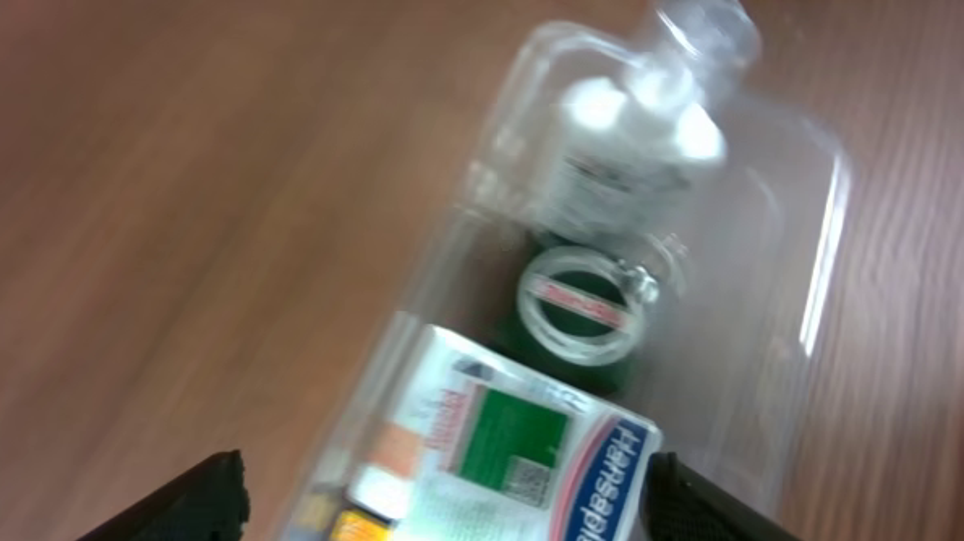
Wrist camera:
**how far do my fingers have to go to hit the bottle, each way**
Right by 7.3 cm, up by 3.0 cm, forward by 13.5 cm

